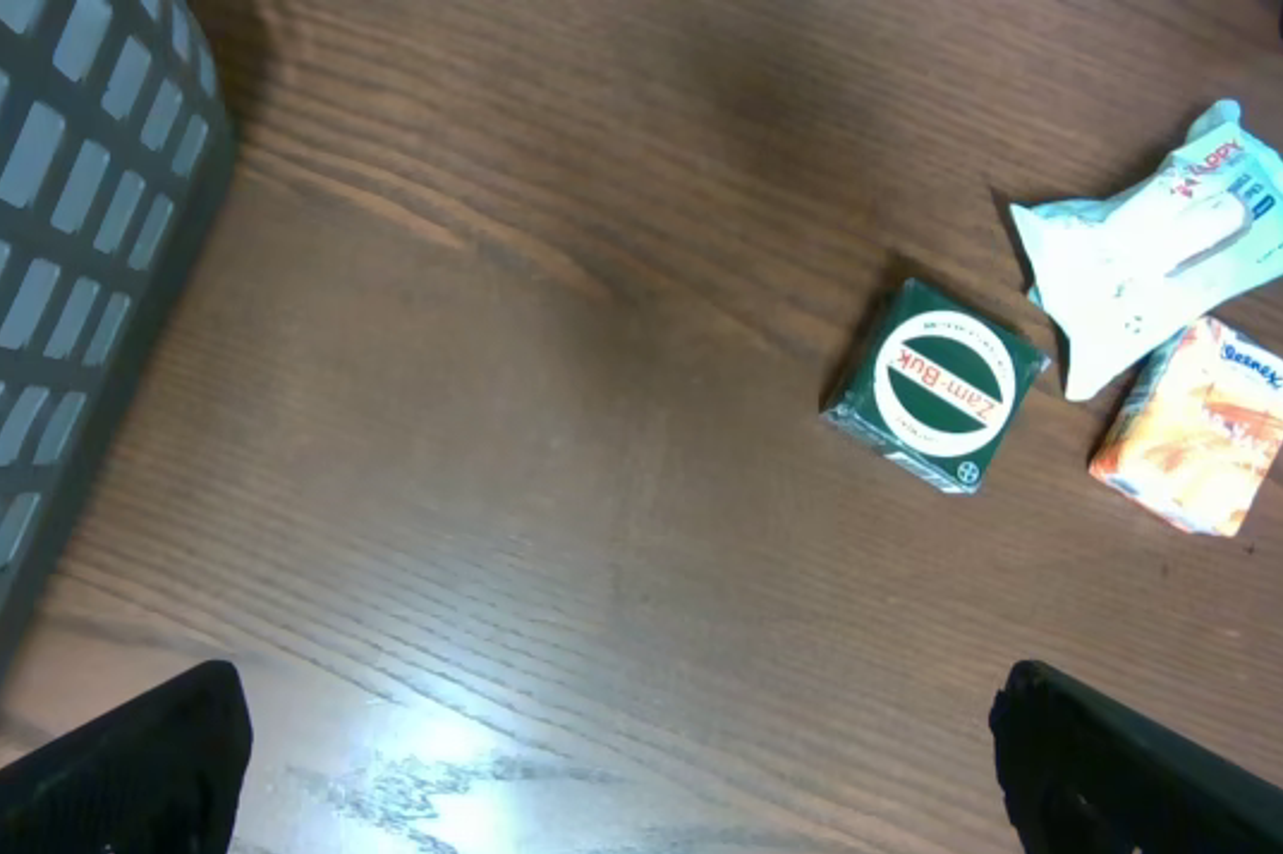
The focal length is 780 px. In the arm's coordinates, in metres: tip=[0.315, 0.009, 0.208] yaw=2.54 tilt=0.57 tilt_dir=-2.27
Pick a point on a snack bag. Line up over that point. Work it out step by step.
Snack bag: at (1212, 407)
Going straight down, the gripper lands at: (577, 575)
Gap right in the image ≈ 0.245 m
Gap up in the image ≈ 0.067 m
Image right, in the arm's axes = (cos(yaw), sin(yaw)) = (cos(2.54), sin(2.54)) = (-0.824, 0.566)
Image up, in the arm's axes = (-sin(yaw), cos(yaw)) = (-0.566, -0.824)
Move = gap right * image right + gap up * image up = 0.245 * (-0.824, 0.566) + 0.067 * (-0.566, -0.824) = (-0.240, 0.083) m
Target = tip + move = (0.315, 0.009) + (-0.240, 0.083) = (0.075, 0.092) m
Length of the move = sqrt((-0.240)^2 + 0.083^2) = 0.254 m
Lined up before the move (within 0.02 m)? 0.254 >= 0.02, so no
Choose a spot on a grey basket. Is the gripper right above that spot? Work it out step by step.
Grey basket: at (41, 147)
Going straight down, the gripper lands at: (577, 575)
Gap right in the image ≈ -0.141 m
Gap up in the image ≈ 0.115 m
Image right, in the arm's axes = (cos(yaw), sin(yaw)) = (cos(2.54), sin(2.54)) = (-0.824, 0.566)
Image up, in the arm's axes = (-sin(yaw), cos(yaw)) = (-0.566, -0.824)
Move = gap right * image right + gap up * image up = -0.141 * (-0.824, 0.566) + 0.115 * (-0.566, -0.824) = (0.051, -0.175) m
Target = tip + move = (0.315, 0.009) + (0.051, -0.175) = (0.366, -0.166) m
Length of the move = sqrt(0.051^2 + (-0.175)^2) = 0.182 m
Lined up (within 0.02 m)? 0.182 >= 0.02, so no
